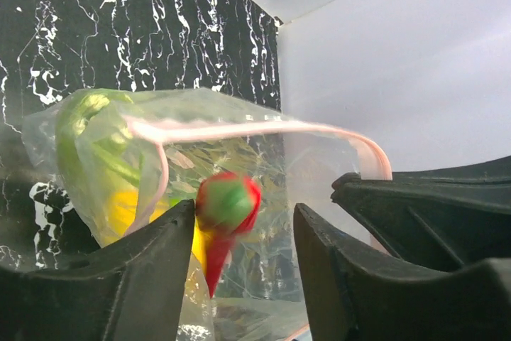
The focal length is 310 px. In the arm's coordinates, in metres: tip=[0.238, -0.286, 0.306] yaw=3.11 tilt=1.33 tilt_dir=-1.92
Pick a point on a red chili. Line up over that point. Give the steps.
Red chili: pixel (226, 210)
Going straight down, the gripper lands at: (29, 239)
Error right in the image: about -0.013 m (as if seen from straight overhead; perspective puts the point's pixel right of the landing spot)
Error up in the image: about -0.002 m
Image right, in the arm's axes = (cos(yaw), sin(yaw)) = (cos(3.11), sin(3.11)) = (-1.000, 0.032)
Image up, in the arm's axes = (-sin(yaw), cos(yaw)) = (-0.032, -1.000)
Move = error right * image right + error up * image up = -0.013 * (-1.000, 0.032) + (-0.002) * (-0.032, -1.000) = (0.013, 0.002) m
Goal = tip + move = (0.238, -0.286) + (0.013, 0.002) = (0.251, -0.284) m
Length of the move = sqrt(0.013^2 + 0.002^2) = 0.013 m
Lined up to begin with (within 0.02 m)? 0.013 < 0.02, so yes
